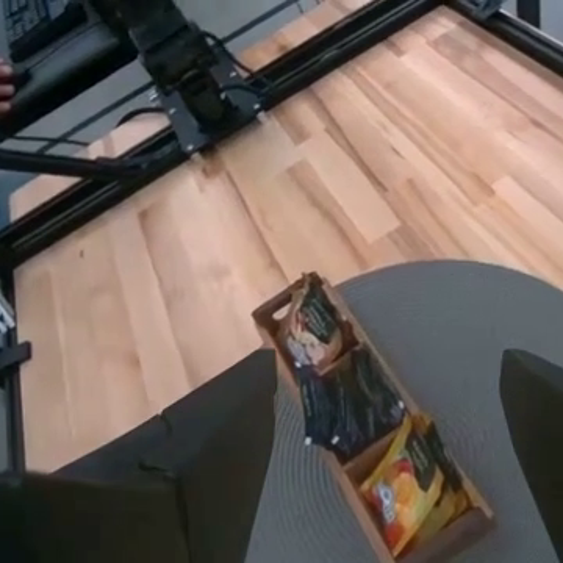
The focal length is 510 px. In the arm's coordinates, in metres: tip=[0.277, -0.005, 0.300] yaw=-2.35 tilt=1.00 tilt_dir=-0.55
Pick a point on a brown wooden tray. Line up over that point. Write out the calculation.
Brown wooden tray: at (469, 526)
Where the gripper would land: (505, 550)
Gap right in the picture ≈ -0.016 m
Gap up in the picture ≈ 0.008 m
Picture right, in the arm's axes = (cos(yaw), sin(yaw)) = (cos(-2.35), sin(-2.35)) = (-0.703, -0.711)
Picture up, in the arm's axes = (-sin(yaw), cos(yaw)) = (0.711, -0.703)
Move = gap right * picture right + gap up * picture up = -0.016 * (-0.703, -0.711) + 0.008 * (0.711, -0.703) = (0.017, 0.006) m
Goal = tip + move = (0.277, -0.005) + (0.017, 0.006) = (0.294, 0.001) m
Length of the move = sqrt(0.017^2 + 0.006^2) = 0.018 m
Lined up before moving (within 0.02 m)? 0.018 < 0.02, so yes
